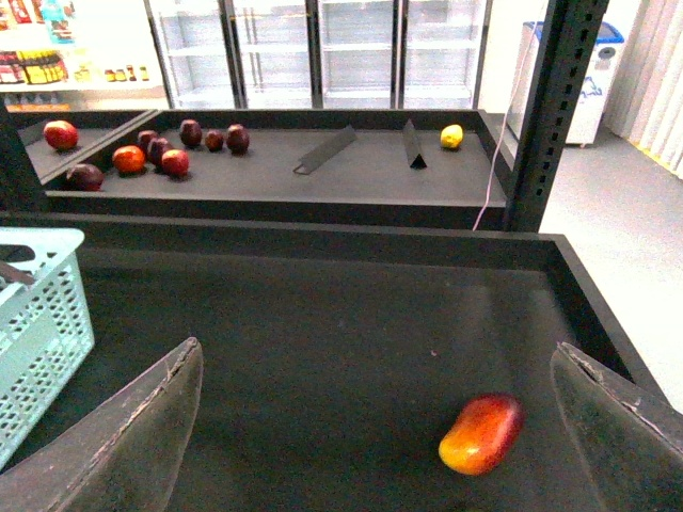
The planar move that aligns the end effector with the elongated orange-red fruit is 14.1 cm to the right and 32.5 cm down.
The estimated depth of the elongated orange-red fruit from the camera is 45.5 cm.
